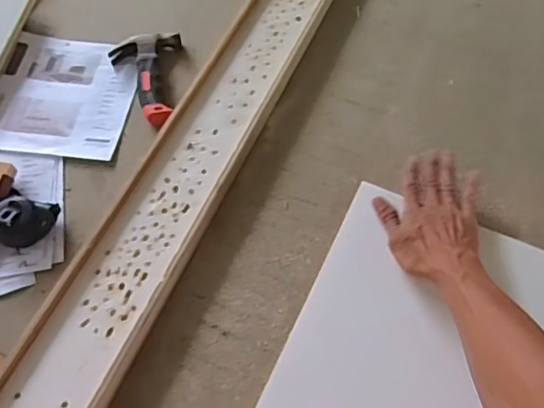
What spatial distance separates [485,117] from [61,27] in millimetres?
638

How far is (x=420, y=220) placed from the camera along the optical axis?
0.622 m

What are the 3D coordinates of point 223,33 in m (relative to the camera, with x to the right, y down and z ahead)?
(-0.073, -0.260, 0.824)

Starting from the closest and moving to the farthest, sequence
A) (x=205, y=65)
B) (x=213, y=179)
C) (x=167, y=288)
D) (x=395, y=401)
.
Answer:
(x=395, y=401) < (x=167, y=288) < (x=213, y=179) < (x=205, y=65)

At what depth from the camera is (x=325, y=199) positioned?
0.696 m

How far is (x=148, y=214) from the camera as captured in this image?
2.203ft

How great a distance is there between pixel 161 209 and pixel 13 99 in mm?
288

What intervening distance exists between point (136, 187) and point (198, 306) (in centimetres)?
17.5

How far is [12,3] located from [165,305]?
0.539m

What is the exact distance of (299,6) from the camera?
2.743 ft

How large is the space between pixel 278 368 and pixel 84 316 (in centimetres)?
22.1

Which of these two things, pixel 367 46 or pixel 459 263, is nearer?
pixel 459 263

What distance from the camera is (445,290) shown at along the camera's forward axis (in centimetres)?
53.0

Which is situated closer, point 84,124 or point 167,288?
point 167,288

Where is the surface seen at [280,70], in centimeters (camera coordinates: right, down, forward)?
(1.3, -19.4, 78.0)

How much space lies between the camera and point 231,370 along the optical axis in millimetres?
593

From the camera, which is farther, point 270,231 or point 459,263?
point 270,231

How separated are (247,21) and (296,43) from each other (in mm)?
87

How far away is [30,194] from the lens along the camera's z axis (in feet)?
2.292

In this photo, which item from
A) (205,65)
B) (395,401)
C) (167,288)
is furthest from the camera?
(205,65)

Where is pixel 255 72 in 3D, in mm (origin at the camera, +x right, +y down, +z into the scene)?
(-22, -190, 779)

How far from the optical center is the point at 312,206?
2.267 ft

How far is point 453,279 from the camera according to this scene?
20.67 inches
